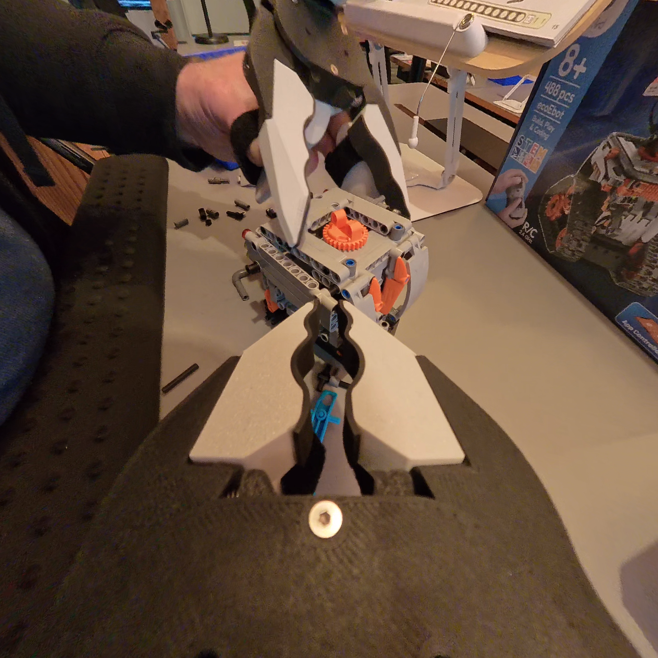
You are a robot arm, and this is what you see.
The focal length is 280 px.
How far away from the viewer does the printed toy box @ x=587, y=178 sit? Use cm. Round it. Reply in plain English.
About 26 cm.
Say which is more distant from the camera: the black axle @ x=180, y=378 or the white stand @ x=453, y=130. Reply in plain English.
The more distant is the white stand.
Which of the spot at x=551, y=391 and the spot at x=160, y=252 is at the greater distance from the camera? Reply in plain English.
My answer is the spot at x=160, y=252.
